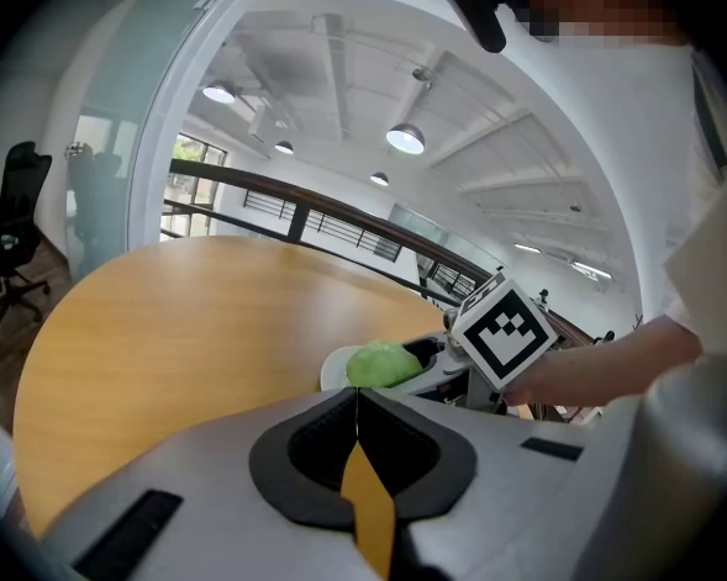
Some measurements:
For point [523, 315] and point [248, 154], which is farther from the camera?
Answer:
point [248, 154]
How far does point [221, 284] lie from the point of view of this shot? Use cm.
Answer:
29.3 cm
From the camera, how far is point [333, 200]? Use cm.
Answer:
76.4 cm
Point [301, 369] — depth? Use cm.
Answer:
21.4 cm
